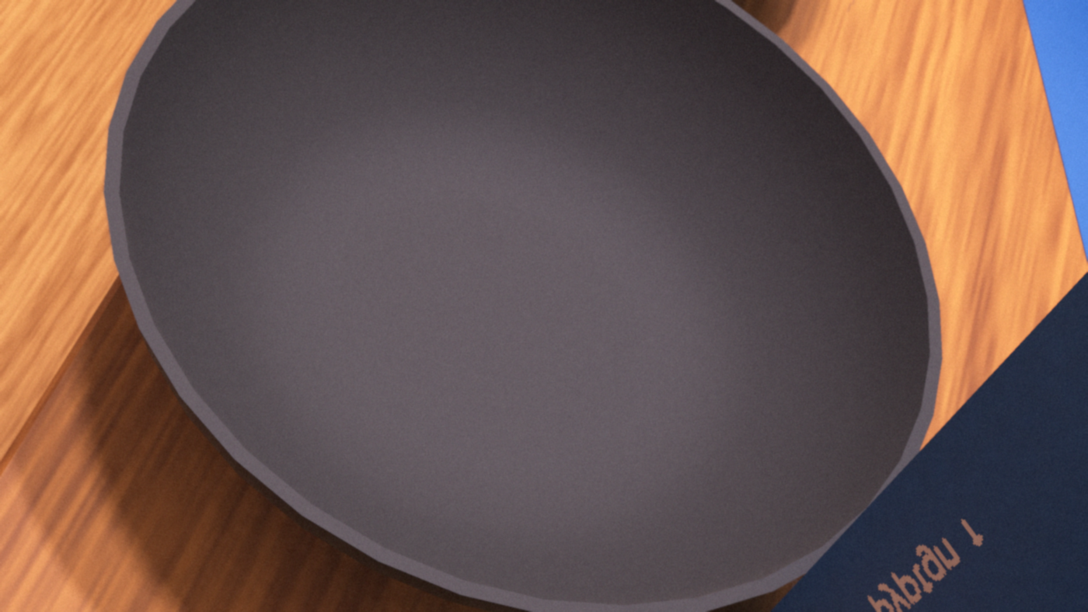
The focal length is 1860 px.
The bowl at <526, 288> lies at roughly 0.43 m from the camera.
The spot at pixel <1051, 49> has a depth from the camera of 0.55 m.
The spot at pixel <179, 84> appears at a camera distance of 0.40 m.
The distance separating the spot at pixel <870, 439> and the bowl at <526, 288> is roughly 0.09 m.
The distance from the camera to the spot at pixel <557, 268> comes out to 0.44 m.
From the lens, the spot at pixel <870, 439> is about 0.40 m away.
